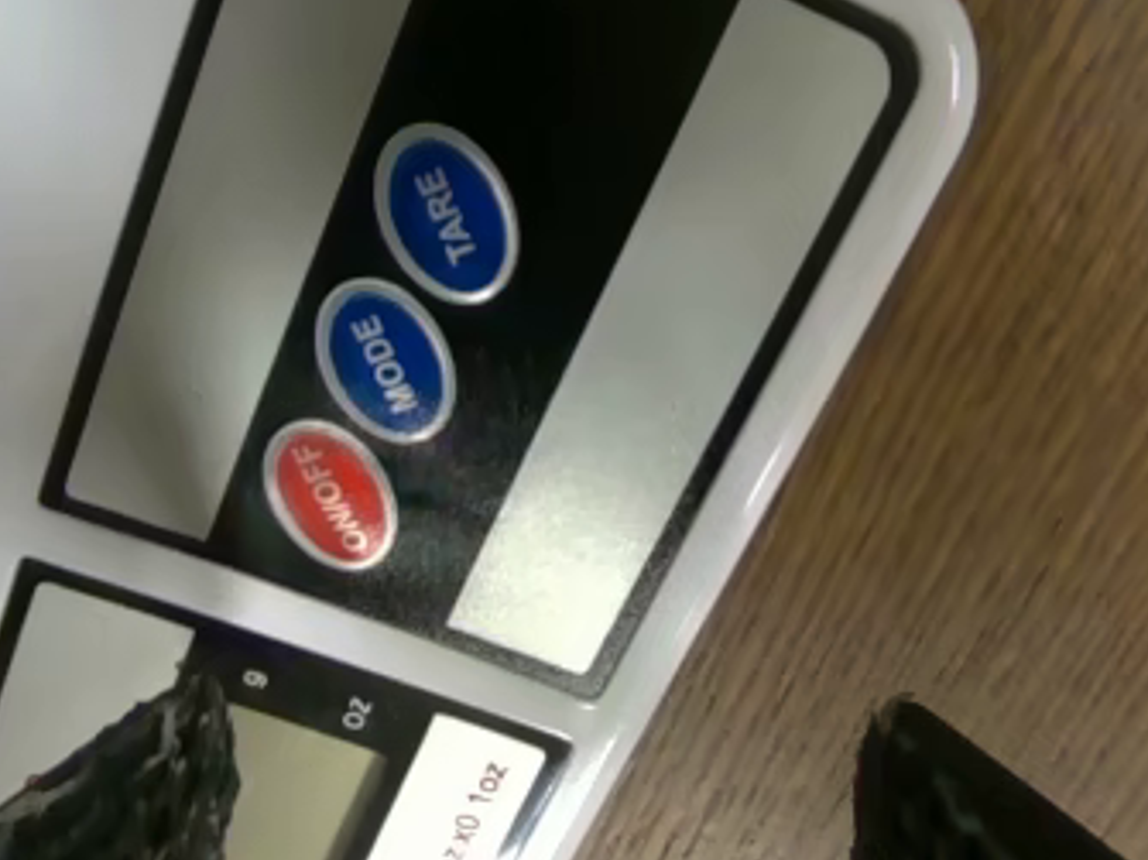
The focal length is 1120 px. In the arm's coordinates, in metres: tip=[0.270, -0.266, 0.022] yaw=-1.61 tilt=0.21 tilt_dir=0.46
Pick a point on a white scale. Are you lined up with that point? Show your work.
White scale: at (207, 159)
Going straight down, the gripper lands at: (570, 666)
Offset right in the image: about -0.029 m
Offset up in the image: about 0.049 m
Image right, in the arm's axes = (cos(yaw), sin(yaw)) = (cos(-1.61), sin(-1.61)) = (-0.039, -0.999)
Image up, in the arm's axes = (-sin(yaw), cos(yaw)) = (0.999, -0.039)
Move = offset right * image right + offset up * image up = -0.029 * (-0.039, -0.999) + 0.049 * (0.999, -0.039) = (0.050, 0.027) m
Goal = tip + move = (0.270, -0.266) + (0.050, 0.027) = (0.320, -0.239) m
Distance to move = sqrt(0.050^2 + 0.027^2) = 0.057 m
Lined up (within 0.02 m)? 0.057 >= 0.02, so no
